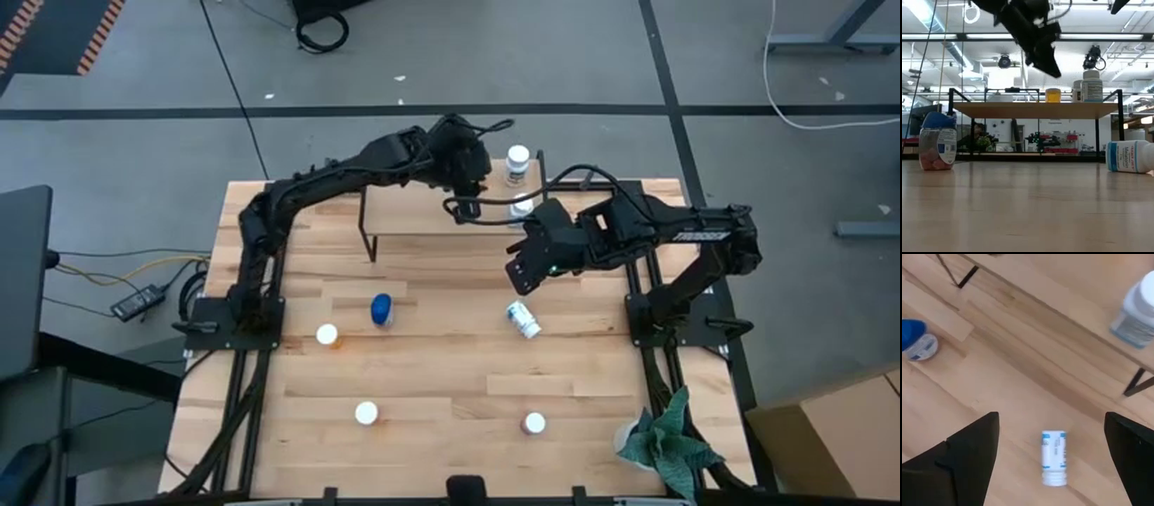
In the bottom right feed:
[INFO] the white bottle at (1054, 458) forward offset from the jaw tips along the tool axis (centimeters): 18.8
